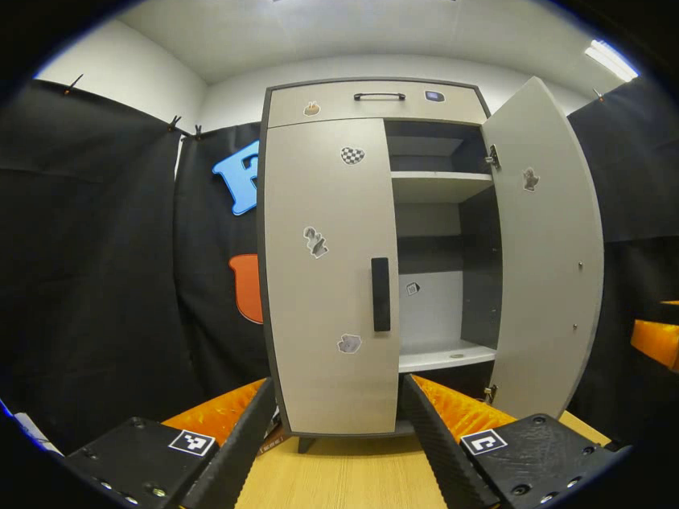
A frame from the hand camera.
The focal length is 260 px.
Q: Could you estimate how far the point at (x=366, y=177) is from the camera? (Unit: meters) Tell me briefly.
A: Looking through the camera, the point at (x=366, y=177) is about 0.456 meters away.
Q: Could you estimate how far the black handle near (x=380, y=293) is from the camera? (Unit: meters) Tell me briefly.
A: Looking through the camera, the black handle near (x=380, y=293) is about 0.420 meters away.
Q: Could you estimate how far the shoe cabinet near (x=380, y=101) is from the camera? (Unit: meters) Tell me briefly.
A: Looking through the camera, the shoe cabinet near (x=380, y=101) is about 0.466 meters away.
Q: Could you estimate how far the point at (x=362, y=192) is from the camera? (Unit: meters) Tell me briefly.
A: Looking through the camera, the point at (x=362, y=192) is about 0.455 meters away.
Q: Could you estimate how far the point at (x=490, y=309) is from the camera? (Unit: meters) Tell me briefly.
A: Looking through the camera, the point at (x=490, y=309) is about 0.529 meters away.
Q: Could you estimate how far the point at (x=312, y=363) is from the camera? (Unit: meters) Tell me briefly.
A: Looking through the camera, the point at (x=312, y=363) is about 0.450 meters away.
